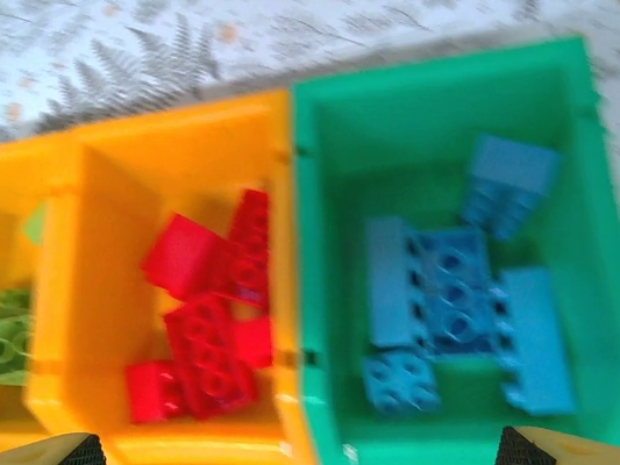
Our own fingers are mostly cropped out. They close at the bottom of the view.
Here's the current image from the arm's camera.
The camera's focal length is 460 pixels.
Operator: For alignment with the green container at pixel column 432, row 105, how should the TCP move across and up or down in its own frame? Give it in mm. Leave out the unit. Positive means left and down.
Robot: (-62, -56)
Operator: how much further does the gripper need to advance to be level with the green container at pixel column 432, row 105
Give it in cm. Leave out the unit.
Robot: 15.0
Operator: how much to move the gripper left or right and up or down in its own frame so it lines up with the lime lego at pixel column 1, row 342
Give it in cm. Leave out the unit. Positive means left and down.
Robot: (16.6, 6.8)
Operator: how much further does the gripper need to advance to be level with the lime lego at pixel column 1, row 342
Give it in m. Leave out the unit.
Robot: 0.147
